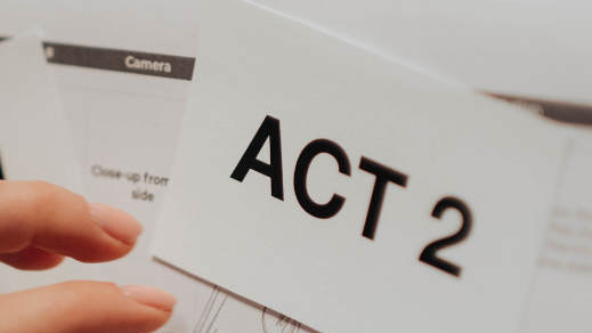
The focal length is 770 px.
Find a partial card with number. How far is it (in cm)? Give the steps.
Position in the image: (362, 196)
Opposite edges: (192, 88), (521, 301)
Size in pixels = sqrt((521 - 192)**2 + (301 - 88)**2) = 392 px
True size ~ 9.5 cm
Depth = focal length * true size / size in pixels = 770 * 9.5 / 392 = 18.7 cm
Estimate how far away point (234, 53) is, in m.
0.195
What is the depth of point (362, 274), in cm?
18.7
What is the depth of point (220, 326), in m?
0.199
